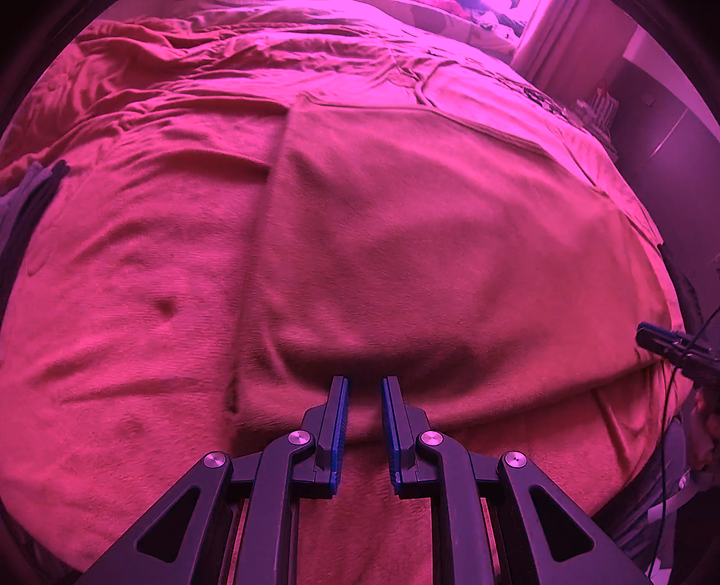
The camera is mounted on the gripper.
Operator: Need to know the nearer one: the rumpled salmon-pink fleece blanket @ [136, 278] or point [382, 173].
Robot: rumpled salmon-pink fleece blanket @ [136, 278]
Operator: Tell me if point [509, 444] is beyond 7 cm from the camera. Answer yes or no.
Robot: Yes.
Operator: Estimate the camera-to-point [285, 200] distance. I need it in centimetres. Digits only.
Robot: 15.3
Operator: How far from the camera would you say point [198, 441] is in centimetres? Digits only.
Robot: 10.0
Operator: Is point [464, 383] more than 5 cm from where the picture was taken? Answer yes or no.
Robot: Yes.
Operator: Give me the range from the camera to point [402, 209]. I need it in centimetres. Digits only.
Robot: 17.0
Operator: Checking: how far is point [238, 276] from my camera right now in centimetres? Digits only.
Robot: 14.1
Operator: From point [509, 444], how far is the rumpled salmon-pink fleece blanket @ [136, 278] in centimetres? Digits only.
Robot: 23.9
